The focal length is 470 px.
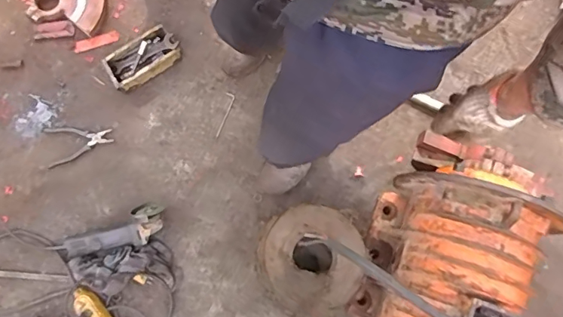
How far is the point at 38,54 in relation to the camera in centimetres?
130.0

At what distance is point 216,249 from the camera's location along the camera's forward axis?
1.300m

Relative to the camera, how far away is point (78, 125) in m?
1.297

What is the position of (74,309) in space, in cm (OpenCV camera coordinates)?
(-52.4, 37.6, 117.4)

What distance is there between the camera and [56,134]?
50.68 inches

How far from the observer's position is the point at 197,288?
49.60 inches

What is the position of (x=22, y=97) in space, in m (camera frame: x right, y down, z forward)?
(-0.743, -0.174, 1.288)

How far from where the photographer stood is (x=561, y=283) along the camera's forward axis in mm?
1400

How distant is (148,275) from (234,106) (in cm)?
51.5

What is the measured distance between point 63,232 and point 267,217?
55.3 centimetres

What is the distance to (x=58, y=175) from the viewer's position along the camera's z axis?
49.93 inches

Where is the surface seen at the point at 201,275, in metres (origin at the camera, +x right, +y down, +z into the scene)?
(-0.219, 0.312, 1.273)

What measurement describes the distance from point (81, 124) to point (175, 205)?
354 millimetres

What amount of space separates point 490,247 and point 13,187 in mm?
1194

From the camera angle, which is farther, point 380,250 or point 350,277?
point 380,250

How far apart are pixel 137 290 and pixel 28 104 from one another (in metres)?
0.607

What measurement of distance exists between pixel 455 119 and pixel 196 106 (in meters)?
0.821

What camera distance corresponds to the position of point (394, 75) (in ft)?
1.905

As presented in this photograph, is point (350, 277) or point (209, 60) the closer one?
point (350, 277)

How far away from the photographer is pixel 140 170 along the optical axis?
4.199 feet
